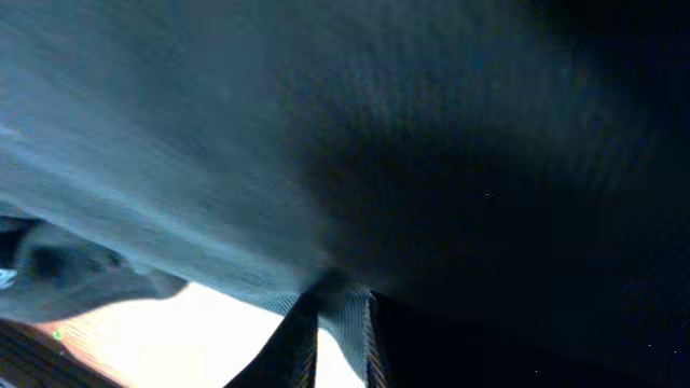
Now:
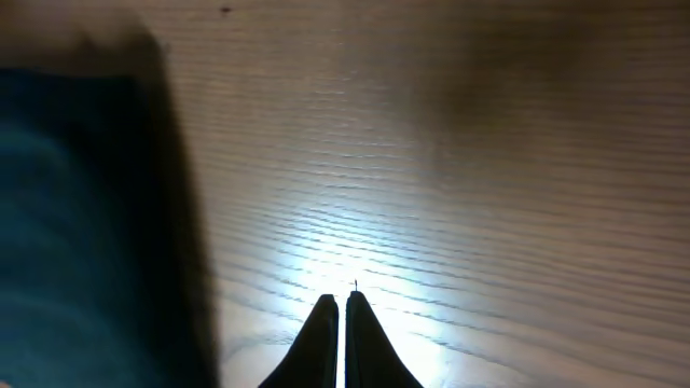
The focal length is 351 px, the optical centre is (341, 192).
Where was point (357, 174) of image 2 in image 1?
out of view
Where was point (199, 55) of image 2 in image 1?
out of view
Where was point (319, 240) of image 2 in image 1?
out of view
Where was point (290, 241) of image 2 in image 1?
out of view
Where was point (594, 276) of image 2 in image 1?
out of view
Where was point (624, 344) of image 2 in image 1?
out of view
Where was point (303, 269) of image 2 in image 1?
out of view
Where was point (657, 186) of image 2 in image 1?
out of view
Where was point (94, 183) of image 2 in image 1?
out of view
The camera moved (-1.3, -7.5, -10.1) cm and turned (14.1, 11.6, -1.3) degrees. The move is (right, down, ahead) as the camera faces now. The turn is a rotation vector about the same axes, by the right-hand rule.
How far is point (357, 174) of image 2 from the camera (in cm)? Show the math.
In image 1: out of view, so can't triangulate
Depth ≈ 17.1 cm
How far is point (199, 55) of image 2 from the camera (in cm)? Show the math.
In image 1: out of view, so can't triangulate
Depth ≈ 18.0 cm
